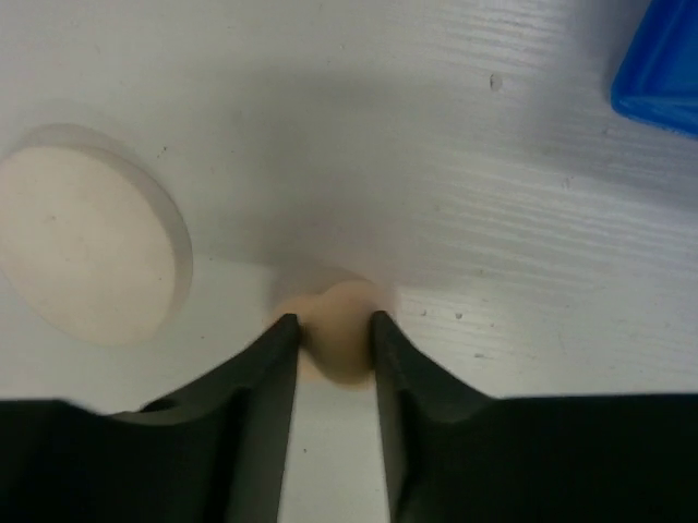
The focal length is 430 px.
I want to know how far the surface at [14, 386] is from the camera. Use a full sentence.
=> The range from the camera to the surface at [14, 386] is 22.9 cm.
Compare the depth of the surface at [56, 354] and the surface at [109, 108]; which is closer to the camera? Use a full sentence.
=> Of the surface at [56, 354] and the surface at [109, 108], the one in front from the camera's view is the surface at [109, 108].
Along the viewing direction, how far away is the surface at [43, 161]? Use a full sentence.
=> The camera sees the surface at [43, 161] at a depth of 16.6 cm.
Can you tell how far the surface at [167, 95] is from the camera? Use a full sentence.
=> Seen from the camera, the surface at [167, 95] lies at a depth of 15.5 cm.
